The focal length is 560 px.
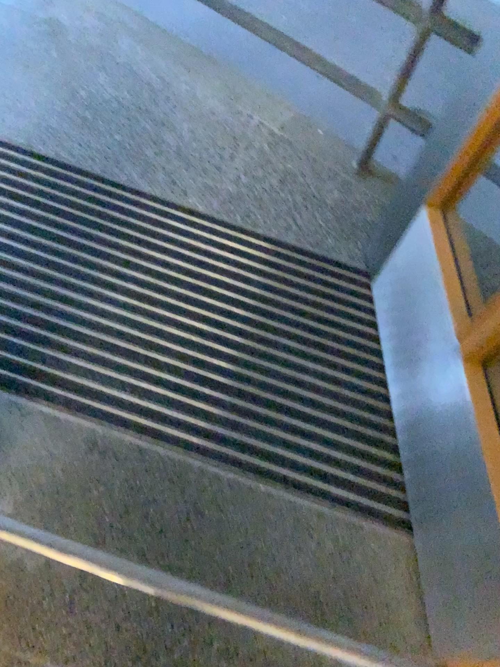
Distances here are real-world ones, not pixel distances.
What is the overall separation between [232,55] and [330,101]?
2.14 feet

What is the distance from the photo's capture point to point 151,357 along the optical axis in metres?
1.27

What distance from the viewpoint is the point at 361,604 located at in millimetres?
1082

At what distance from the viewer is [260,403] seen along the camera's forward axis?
126 cm

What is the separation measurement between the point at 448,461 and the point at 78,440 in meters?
0.73

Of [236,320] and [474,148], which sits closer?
[474,148]

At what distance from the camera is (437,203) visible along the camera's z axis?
116 centimetres

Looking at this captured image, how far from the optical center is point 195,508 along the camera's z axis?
111 centimetres

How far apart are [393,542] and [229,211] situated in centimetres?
92

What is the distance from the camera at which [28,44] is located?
5.71ft

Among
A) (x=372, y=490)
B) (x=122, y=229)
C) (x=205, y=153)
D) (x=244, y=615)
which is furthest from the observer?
(x=205, y=153)

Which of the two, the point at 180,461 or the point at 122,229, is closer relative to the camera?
the point at 180,461

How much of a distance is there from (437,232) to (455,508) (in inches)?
21.2

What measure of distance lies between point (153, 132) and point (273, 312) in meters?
0.68

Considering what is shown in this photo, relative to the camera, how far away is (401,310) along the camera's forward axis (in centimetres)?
128

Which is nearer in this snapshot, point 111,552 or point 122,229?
point 111,552

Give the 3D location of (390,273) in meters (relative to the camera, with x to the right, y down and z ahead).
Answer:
(0.36, -0.13, 1.39)

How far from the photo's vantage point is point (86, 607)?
999 millimetres

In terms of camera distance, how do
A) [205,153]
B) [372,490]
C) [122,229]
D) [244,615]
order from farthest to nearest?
[205,153], [122,229], [372,490], [244,615]

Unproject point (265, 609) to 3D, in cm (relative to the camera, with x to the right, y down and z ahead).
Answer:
(3, 53, 104)

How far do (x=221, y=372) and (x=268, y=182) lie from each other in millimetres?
634

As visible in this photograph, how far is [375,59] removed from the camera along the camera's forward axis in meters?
3.63

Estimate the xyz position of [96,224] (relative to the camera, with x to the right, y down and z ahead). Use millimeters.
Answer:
(-393, -264, 1430)
